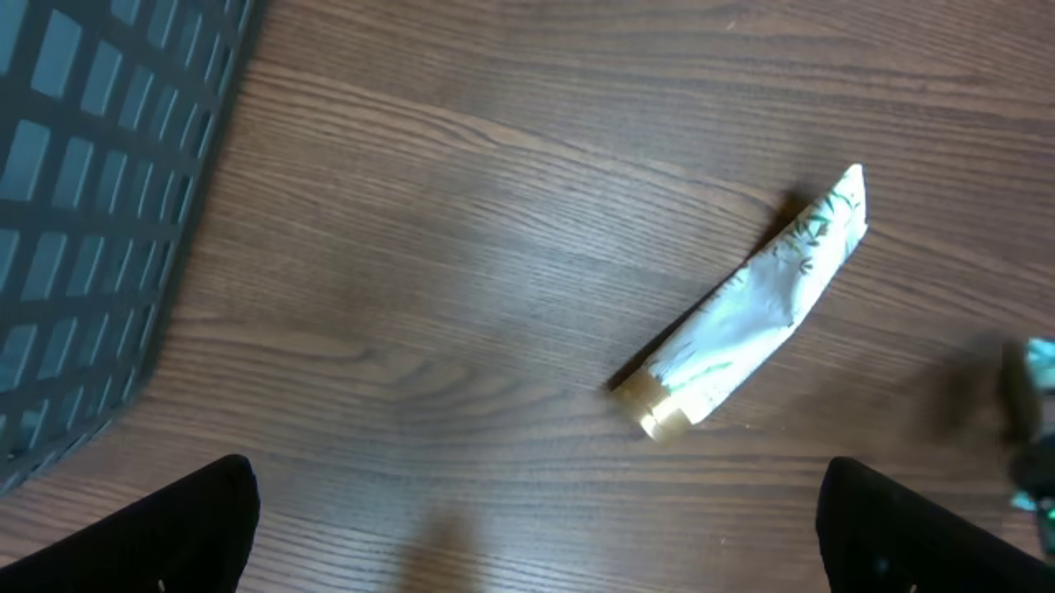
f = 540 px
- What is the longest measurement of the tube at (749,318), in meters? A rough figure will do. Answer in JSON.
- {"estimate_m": 0.20}
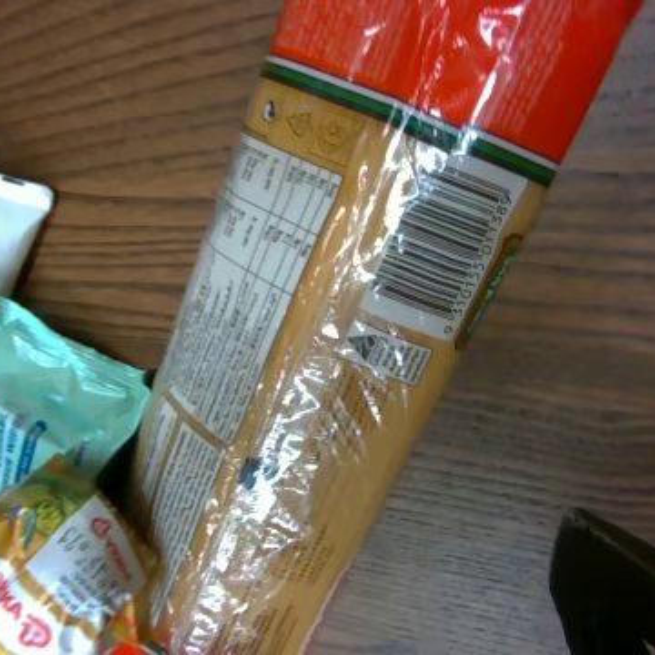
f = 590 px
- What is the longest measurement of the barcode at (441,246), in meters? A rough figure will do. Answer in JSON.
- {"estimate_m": 0.03}
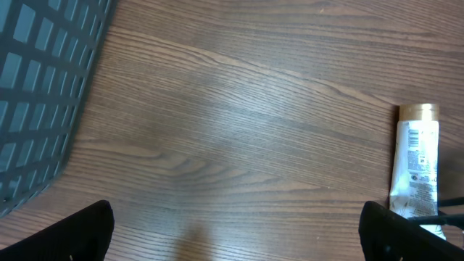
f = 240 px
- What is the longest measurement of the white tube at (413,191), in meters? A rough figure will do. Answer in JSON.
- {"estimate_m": 0.17}
